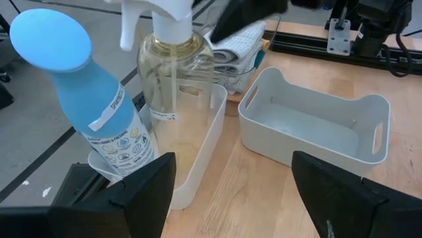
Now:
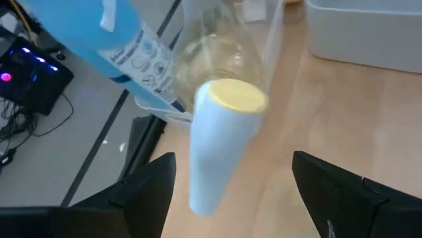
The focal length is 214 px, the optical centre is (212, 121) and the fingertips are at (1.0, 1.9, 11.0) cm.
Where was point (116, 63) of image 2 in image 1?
[90, 141]
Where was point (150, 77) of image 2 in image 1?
[112, 158]
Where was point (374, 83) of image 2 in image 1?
[281, 176]
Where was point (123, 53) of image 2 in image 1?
[99, 140]
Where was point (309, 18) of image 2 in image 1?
[240, 122]
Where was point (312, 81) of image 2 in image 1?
[240, 165]
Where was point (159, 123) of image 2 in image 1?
[103, 181]
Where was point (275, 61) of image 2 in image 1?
[215, 142]
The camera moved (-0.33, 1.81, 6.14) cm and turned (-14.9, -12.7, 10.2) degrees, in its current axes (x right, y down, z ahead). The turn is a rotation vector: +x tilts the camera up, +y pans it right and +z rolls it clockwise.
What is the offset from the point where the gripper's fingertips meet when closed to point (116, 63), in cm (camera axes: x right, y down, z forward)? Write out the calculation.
In image 1: (90, 141)
Lens distortion: small
Corrected for the turn = (90, 141) rotated by (14.9, 12.7, -10.2) degrees = (147, 101)
Shift in y = 101 − 63 = 38 px
Pixels from centre = 101 − 121 = -20 px
Depth = (focal length × move down − pixels from centre × move ahead) / shift = (214 × 1.81 − (-20) × 6.14) / 38 = (387.34 − (-122.8)) / 38 = 510.14 / 38 = 13.4 cm
Right of the camera = (x − centre x) × depth / focal length = (116 − 212) × 13.4 / 214 = -6.0 cm
Down from the camera = (y − centre y) × depth / focal length = (63 − 121) × 13.4 / 214 = -3.6 cm
Offset = (right, down, depth) − fingertips = (-6.0, -3.6, 13.4) − (1.0, 1.9, 11.0) = (-7.0, -5.5, 2.4) cm
Would the fingertips close on that exact spot? no
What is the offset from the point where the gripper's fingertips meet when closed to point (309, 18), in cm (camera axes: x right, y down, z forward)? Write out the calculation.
In image 1: (240, 122)
Lens distortion: small
Corrected for the turn = (240, 122) rotated by (14.9, 12.7, -10.2) degrees = (287, 54)
Shift in y = 54 − 18 = 36 px
Pixels from centre = 54 − 121 = -67 px
Depth = (focal length × move down − pixels from centre × move ahead) / shift = (214 × 1.81 − (-67) × 6.14) / 36 = (387.34 − (-411.38)) / 36 = 798.72 / 36 = 22.2 cm
Right of the camera = (x − centre x) × depth / focal length = (309 − 212) × 22.2 / 214 = 10.1 cm
Down from the camera = (y − centre y) × depth / focal length = (18 − 121) × 22.2 / 214 = -10.7 cm
Offset = (right, down, depth) − fingertips = (10.1, -10.7, 22.2) − (1.0, 1.9, 11.0) = (9.1, -12.6, 11.2) cm
Would the fingertips close on that exact spot? no
